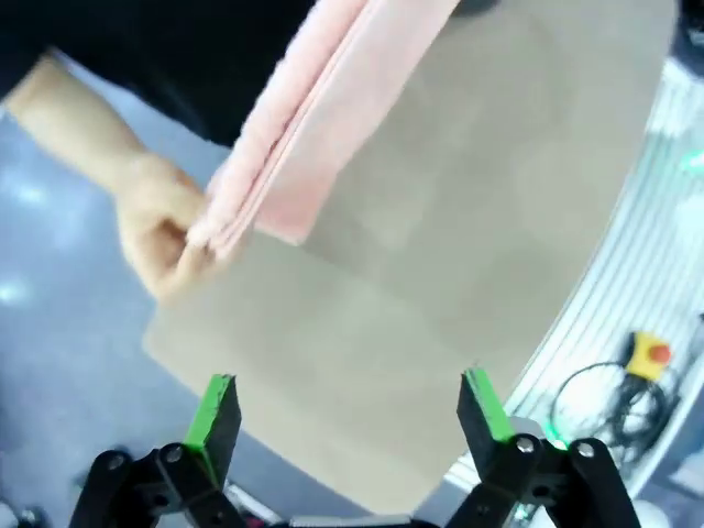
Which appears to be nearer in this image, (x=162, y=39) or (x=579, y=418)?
(x=162, y=39)

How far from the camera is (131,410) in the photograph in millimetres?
1723

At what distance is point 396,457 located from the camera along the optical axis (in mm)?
615

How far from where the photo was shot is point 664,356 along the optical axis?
0.56 metres

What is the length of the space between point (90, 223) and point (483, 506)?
2.19 metres

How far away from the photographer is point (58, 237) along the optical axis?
180.1 cm

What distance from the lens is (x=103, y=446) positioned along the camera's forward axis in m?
1.76

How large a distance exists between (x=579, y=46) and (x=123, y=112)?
6.628 feet

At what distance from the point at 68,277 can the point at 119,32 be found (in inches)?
76.06

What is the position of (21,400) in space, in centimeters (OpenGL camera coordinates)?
(-219.1, -86.4, -189.7)

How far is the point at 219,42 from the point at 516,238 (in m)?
0.53

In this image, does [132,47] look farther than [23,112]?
Yes

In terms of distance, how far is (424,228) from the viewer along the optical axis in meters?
0.60

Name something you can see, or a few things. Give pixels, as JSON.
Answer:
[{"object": "towel", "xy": [297, 143]}]

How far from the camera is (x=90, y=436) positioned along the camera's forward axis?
1776 mm

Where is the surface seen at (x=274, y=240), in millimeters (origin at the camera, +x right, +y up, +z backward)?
(-125, 51, -647)

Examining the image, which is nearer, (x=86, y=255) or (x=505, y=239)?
(x=505, y=239)

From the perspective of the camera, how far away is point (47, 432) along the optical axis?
1.85m
